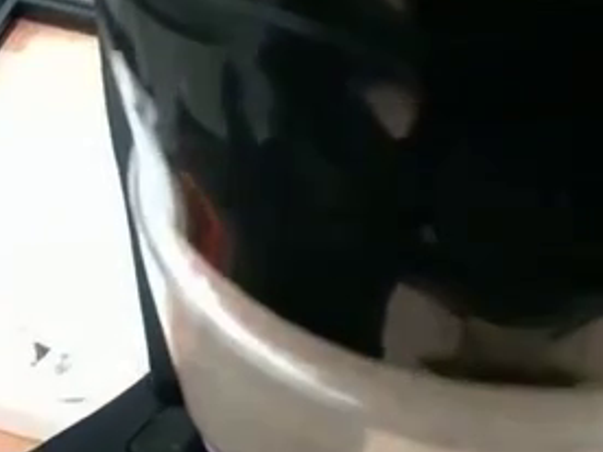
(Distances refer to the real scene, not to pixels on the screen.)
Q1. Length of the straight line joining point (38, 367) and point (18, 88)? Roughly is fine. Say it as you would aloud.
A1. twenty-three centimetres

Q2. quick check: point (204, 90) or point (18, 88) closer to cam?
A2. point (204, 90)

Q3. distance from camera to point (464, 319)? Roughly is fine. Say it as you would aloud.
A3. five centimetres

Q4. Does the gap between the lens and point (38, 367) exceed 30 centimetres?
A4. yes

